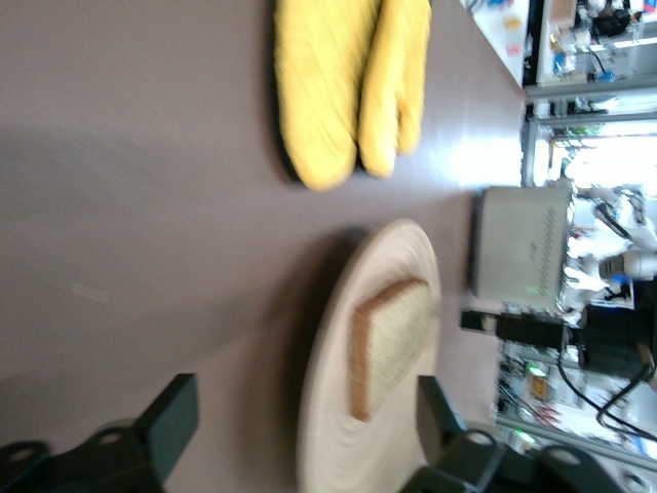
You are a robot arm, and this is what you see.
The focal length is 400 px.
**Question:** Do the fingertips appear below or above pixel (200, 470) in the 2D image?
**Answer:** above

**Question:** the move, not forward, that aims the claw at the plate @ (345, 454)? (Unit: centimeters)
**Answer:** right 2.3, then down 14.6

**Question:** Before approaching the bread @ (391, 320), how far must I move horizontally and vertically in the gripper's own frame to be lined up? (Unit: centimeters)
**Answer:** right 6.7, then down 2.3

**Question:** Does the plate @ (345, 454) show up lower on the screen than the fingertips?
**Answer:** yes

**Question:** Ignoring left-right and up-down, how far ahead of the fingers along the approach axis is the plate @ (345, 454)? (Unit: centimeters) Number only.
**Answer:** 19.5

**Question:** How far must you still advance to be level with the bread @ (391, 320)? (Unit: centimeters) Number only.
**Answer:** 21.5

